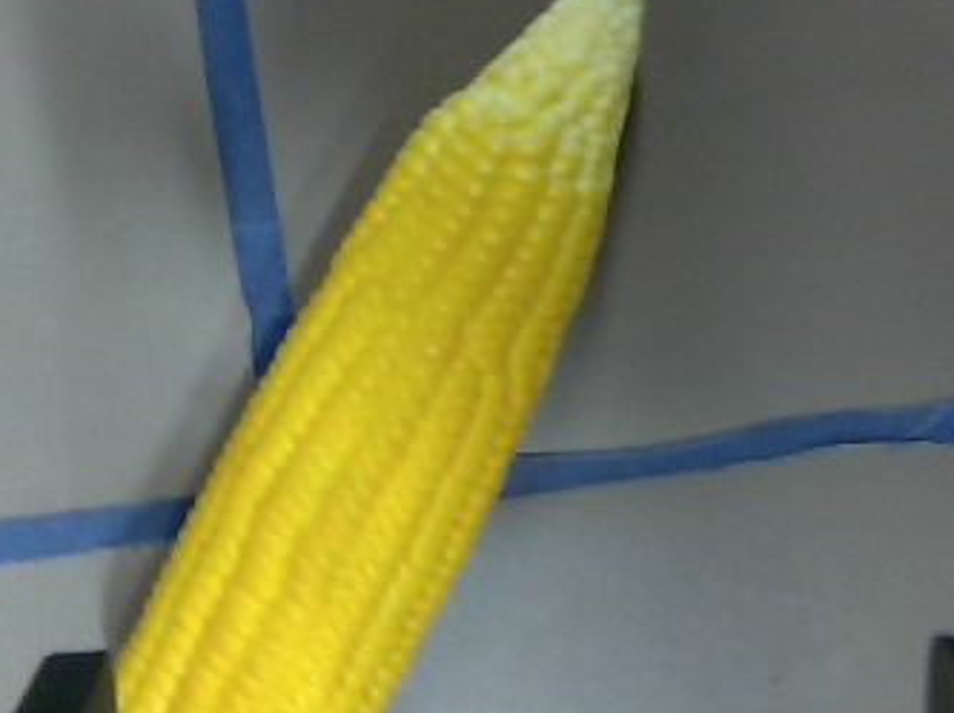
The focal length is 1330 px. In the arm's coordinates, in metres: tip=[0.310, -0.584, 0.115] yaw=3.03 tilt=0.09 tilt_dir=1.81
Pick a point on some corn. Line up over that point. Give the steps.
Corn: pixel (371, 479)
Where the gripper would land: (461, 416)
Offset right in the picture ≈ -0.017 m
Offset up in the picture ≈ -0.011 m
Picture right, in the arm's axes = (cos(yaw), sin(yaw)) = (cos(3.03), sin(3.03)) = (-0.994, 0.111)
Picture up, in the arm's axes = (-sin(yaw), cos(yaw)) = (-0.111, -0.994)
Move = offset right × picture right + offset up × picture up = -0.017 × (-0.994, 0.111) + (-0.011) × (-0.111, -0.994) = (0.018, 0.009) m
Goal = tip + move = (0.310, -0.584) + (0.018, 0.009) = (0.328, -0.575) m
Distance to move = √(0.018² + 0.009²) = 0.02012 m
Lined up already (within 0.02 m)? 0.02012 ≥ 0.02, so no
